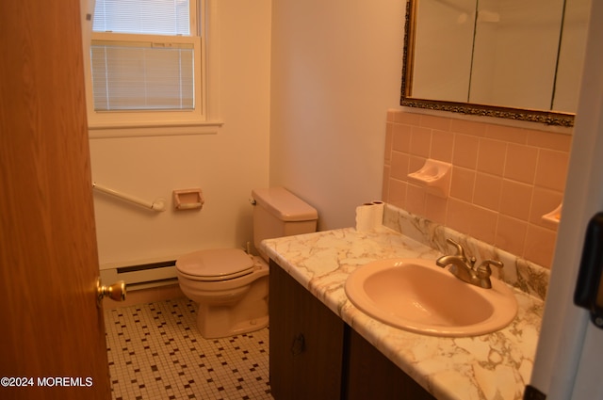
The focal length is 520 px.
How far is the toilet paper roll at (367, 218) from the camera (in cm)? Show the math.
Endpoints: (365, 203), (365, 230)
Actual span ≈ 10.9 cm
Apparent span = 230 - 203 = 27 px
Distance from the camera = focal length * actual span / apparent span = 520 * 10.9 / 27 = 209.9 cm
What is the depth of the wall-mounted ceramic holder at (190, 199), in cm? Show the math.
Endpoints: (172, 199), (203, 199)
Actual span ≈ 18.7 cm
Apparent span = 203 - 172 = 31 px
Distance from the camera = focal length * actual span / apparent span = 520 * 18.7 / 31 = 313.7 cm
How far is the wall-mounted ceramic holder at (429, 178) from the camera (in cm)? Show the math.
Endpoints: (407, 176), (450, 176)
Actual span ≈ 15.1 cm
Apparent span = 450 - 407 = 43 px
Distance from the camera = focal length * actual span / apparent span = 520 * 15.1 / 43 = 182.6 cm
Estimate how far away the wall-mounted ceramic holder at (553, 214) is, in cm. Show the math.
Endpoints: (541, 217), (562, 203)
Actual span ≈ 6.6 cm
Apparent span = sqrt((562 - 541)^2 + (217 - 203)^2) = 25 px
Distance from the camera = focal length * actual span / apparent span = 520 * 6.6 / 25 = 137.3 cm
